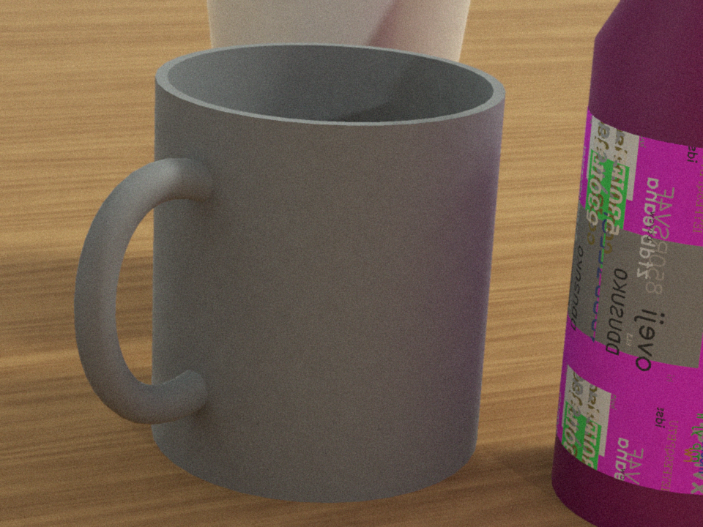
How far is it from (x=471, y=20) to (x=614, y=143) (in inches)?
25.51

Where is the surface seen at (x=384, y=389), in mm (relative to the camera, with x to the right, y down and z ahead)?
(8, 31, 421)

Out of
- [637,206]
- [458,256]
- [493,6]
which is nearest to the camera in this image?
[637,206]

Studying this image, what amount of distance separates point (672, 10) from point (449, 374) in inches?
4.33

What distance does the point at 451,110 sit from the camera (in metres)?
0.466

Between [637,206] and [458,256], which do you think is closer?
[637,206]

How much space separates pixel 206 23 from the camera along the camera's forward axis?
0.985m

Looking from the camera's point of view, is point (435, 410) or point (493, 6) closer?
point (435, 410)

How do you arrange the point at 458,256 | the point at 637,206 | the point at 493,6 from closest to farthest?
the point at 637,206 < the point at 458,256 < the point at 493,6

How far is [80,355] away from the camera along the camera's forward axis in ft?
1.315

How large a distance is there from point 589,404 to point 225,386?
9.1 cm

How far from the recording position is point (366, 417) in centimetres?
42.2

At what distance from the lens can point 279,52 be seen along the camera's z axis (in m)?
0.475

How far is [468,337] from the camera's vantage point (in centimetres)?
43.6

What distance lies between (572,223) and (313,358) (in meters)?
0.264

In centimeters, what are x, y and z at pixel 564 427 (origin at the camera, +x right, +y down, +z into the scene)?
(5.4, 4.2, 43.1)

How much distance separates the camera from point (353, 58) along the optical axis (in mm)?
478

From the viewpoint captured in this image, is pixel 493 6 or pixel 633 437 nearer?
pixel 633 437

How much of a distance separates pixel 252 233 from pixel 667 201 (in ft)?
0.324

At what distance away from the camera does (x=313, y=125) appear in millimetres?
395

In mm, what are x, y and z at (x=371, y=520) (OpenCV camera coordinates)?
(5, 64, 420)

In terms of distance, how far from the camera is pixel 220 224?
0.411 metres

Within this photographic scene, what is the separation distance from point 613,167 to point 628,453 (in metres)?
0.071
